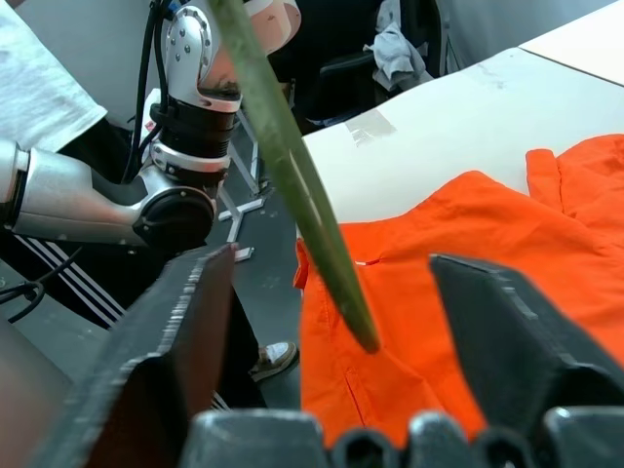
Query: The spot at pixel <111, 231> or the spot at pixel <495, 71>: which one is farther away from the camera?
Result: the spot at pixel <495, 71>
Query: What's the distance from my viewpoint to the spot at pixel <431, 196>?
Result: 14.2 inches
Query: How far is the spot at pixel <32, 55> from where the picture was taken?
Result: 29.2 inches
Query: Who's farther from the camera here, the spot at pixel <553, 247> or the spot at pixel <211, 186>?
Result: the spot at pixel <211, 186>
